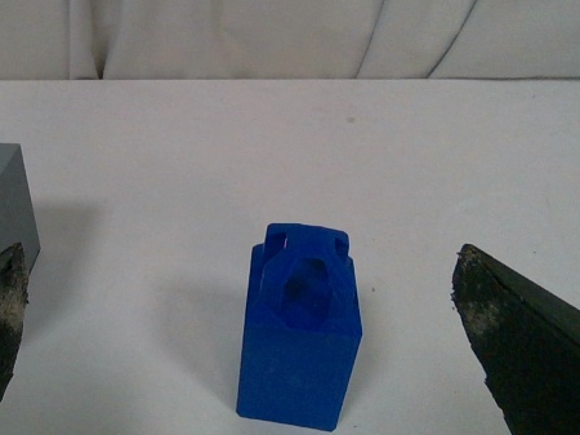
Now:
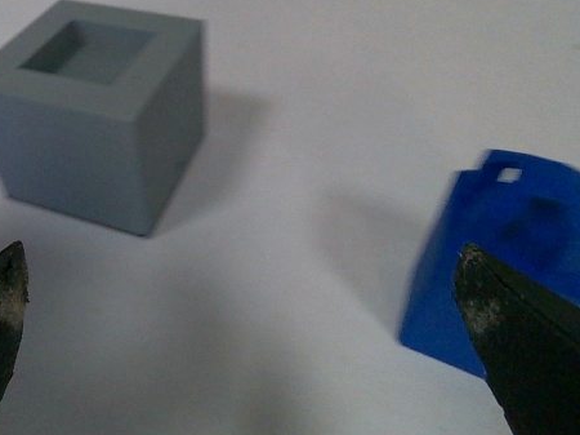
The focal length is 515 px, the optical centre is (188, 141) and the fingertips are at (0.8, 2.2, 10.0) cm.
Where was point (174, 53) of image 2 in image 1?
out of view
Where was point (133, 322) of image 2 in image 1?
out of view
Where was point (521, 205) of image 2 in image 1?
[295, 267]
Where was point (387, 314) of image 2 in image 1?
[224, 389]
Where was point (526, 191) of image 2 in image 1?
[295, 255]
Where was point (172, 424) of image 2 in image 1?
out of view
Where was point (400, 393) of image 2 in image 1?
out of view
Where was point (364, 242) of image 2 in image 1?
[197, 324]
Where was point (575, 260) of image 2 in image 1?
[346, 306]
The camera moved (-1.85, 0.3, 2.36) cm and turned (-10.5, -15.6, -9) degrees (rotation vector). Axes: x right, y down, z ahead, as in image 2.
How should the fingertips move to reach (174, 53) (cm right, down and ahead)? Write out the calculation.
Match in image 1: out of view, so can't triangulate
Estimated depth ≈ 25.6 cm
Right of the camera = (x - centre x) · depth / focal length = (174 - 188) · 25.6 / 515 = -0.7 cm
Down from the camera = (y - centre y) · depth / focal length = (53 - 141) · 25.6 / 515 = -4.4 cm
From the fingertips = (right, down, depth) - fingertips = (-0.7, -4.4, 25.6) - (0.8, 2.2, 10.0) = (-1.5, -6.6, 15.6) cm
Between the fingers? no
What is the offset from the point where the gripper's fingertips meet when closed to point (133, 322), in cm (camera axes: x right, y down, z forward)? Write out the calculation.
Match in image 1: out of view, so can't triangulate
Estimated depth ≈ 23.5 cm
Right of the camera = (x - centre x) · depth / focal length = (133 - 188) · 23.5 / 515 = -2.5 cm
Down from the camera = (y - centre y) · depth / focal length = (322 - 141) · 23.5 / 515 = 8.3 cm
From the fingertips = (right, down, depth) - fingertips = (-2.5, 8.3, 23.5) - (0.8, 2.2, 10.0) = (-3.3, 6.1, 13.5) cm
Between the fingers? no
